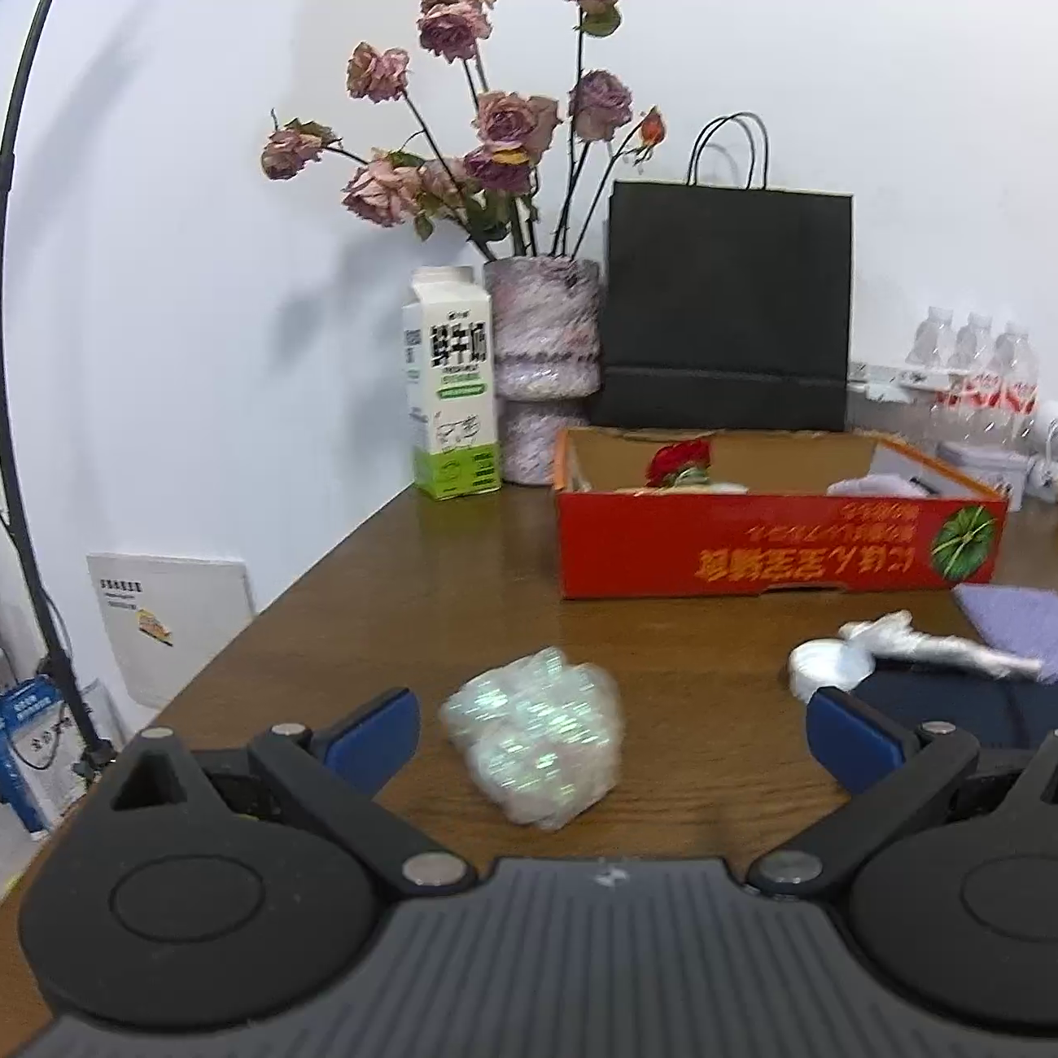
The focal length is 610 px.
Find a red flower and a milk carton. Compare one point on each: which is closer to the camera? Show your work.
Red flower: pixel (678, 456), depth ≈ 42.5 cm
Milk carton: pixel (447, 317), depth ≈ 53.0 cm
Comparison: 42.5 < 53.0
Answer: red flower
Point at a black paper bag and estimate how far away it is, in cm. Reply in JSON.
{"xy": [727, 310], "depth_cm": 56.7}
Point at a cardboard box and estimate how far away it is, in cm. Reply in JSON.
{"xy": [627, 538], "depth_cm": 36.3}
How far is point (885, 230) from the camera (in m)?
0.619
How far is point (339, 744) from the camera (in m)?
0.102
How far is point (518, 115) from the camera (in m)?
0.413
